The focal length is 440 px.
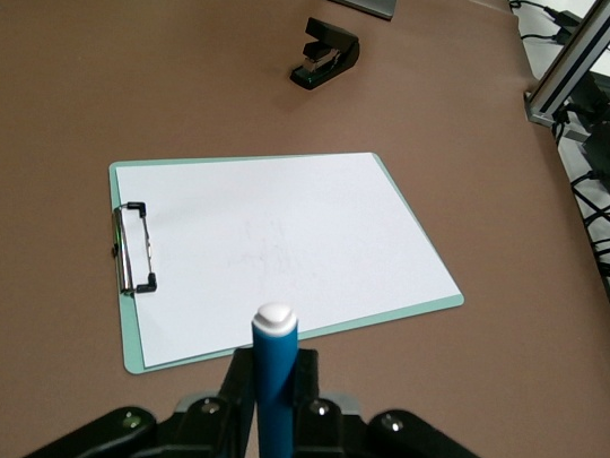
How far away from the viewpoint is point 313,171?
0.499 m

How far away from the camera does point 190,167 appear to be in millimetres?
456

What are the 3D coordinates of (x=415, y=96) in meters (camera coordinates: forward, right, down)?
(0.674, 0.171, -0.206)

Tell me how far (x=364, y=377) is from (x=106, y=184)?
0.964ft

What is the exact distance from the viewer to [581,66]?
2.216ft

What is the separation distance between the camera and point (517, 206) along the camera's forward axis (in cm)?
55.3

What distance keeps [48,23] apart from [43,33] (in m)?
0.027

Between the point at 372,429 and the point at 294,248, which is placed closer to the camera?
the point at 372,429

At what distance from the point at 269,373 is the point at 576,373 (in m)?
0.380

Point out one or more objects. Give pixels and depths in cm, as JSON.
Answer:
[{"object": "marker", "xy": [275, 381], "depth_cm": 15.1}]

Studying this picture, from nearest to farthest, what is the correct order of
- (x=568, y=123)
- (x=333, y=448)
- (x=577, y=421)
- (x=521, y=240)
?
(x=333, y=448), (x=577, y=421), (x=521, y=240), (x=568, y=123)

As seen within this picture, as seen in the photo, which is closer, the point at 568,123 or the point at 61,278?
the point at 61,278

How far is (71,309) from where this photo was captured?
13.03 inches

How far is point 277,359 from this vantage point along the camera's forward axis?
14.7 centimetres

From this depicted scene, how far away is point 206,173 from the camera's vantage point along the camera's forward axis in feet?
1.492

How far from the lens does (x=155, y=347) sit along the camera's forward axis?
324 millimetres

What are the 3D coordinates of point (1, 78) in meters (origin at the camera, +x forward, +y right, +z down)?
(0.478, -0.337, -0.167)

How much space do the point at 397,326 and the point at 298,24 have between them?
56.8 centimetres
